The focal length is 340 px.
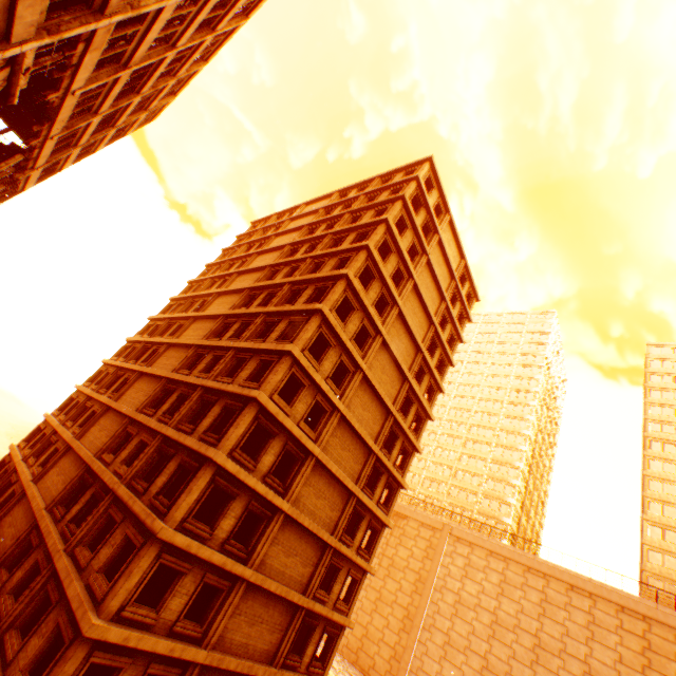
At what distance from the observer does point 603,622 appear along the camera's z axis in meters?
32.3

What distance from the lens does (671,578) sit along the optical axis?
38.3 m

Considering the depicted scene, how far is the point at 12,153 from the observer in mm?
20406

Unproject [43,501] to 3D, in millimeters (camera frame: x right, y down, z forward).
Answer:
(-16482, 9143, 18938)

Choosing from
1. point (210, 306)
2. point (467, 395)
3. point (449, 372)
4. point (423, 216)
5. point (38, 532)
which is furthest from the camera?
point (449, 372)

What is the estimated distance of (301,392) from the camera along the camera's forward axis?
17.9 m

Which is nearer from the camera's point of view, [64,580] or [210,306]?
[64,580]

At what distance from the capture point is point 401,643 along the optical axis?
38531mm

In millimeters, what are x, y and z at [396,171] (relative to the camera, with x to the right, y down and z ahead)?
(5162, -14650, 29766)

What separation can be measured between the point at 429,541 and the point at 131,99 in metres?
53.4

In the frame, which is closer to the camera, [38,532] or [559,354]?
[38,532]

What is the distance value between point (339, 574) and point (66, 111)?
91.6 ft

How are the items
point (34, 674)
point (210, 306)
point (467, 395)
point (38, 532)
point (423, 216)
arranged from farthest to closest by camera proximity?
1. point (467, 395)
2. point (210, 306)
3. point (423, 216)
4. point (38, 532)
5. point (34, 674)

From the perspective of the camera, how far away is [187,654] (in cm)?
1323

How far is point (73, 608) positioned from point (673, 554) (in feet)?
191

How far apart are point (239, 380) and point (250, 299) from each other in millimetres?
10008

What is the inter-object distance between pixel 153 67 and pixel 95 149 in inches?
498

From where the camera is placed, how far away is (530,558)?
38.1 m

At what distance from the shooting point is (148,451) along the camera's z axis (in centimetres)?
1697

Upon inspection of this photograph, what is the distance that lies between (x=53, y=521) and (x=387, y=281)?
22763 mm

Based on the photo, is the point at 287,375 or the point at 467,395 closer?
the point at 287,375

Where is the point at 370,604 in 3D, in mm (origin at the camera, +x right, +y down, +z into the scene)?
(4072, 33708, 42719)

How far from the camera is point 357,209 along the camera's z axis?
27.3 metres
